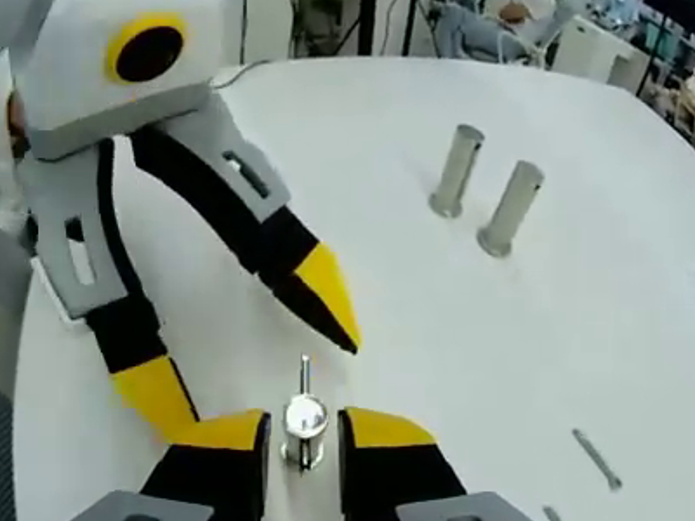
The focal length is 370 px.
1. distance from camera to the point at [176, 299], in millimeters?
roughly 188 mm
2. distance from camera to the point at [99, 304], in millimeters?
roughly 98 mm
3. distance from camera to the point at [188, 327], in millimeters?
roughly 178 mm
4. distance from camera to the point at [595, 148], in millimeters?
roughly 391 mm
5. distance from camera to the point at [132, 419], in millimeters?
roughly 141 mm
